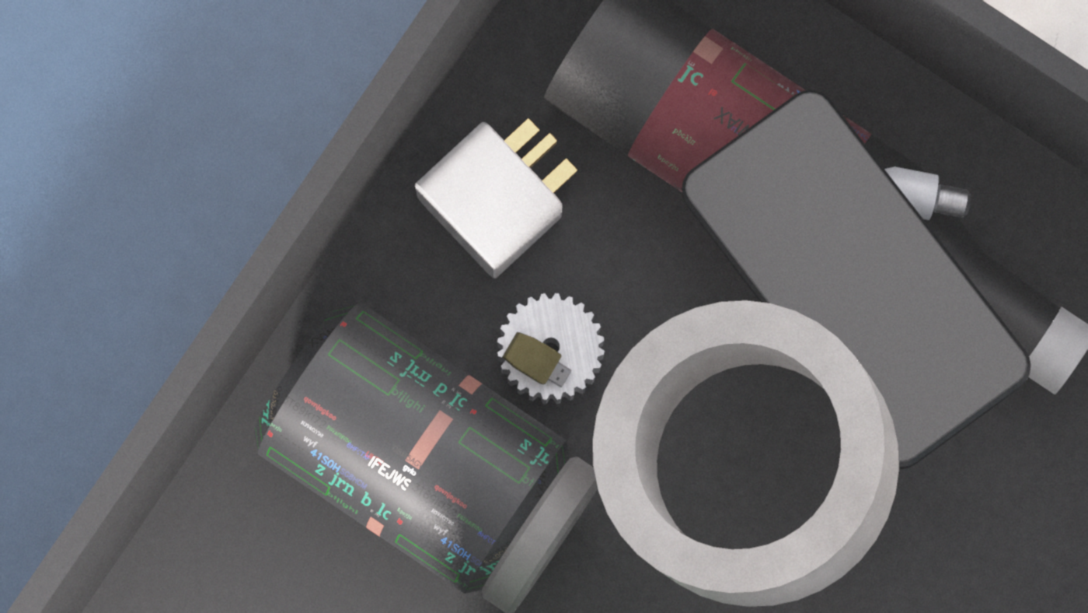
how far away is the jar at (424, 456) from the camera in this shot
Answer in m.
About 1.58 m.
How far off is the point at (500, 393) from whoever took this picture? Answer in m.
Approximately 1.66 m.
Please compute the straight-line distance between the plug at (494, 194) and the point at (406, 86). Answer in m.
I'd say 0.07 m.
How far does the plug at (494, 194) lie from the point of view of this shot? Answer in m.
Approximately 1.62 m.
From where this photo was taken, how far away is the phone at (857, 267)? Answer in m.
Close to 1.58 m.
